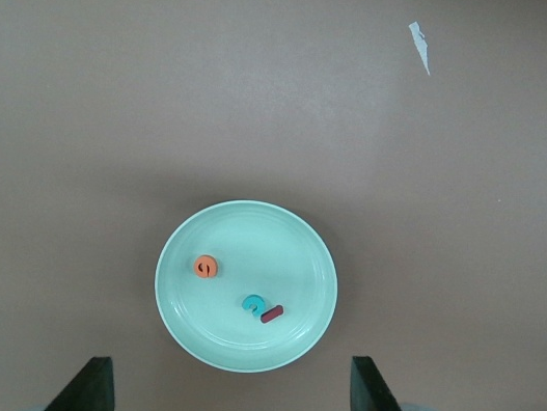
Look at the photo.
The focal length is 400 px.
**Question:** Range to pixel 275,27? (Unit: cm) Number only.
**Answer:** 41.3

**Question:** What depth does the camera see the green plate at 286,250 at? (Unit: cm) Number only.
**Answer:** 44.6

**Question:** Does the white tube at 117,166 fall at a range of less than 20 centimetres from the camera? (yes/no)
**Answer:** White tube not visible.

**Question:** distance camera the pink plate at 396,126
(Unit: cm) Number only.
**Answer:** Not in the image.

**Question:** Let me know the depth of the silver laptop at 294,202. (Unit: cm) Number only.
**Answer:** Not visible.

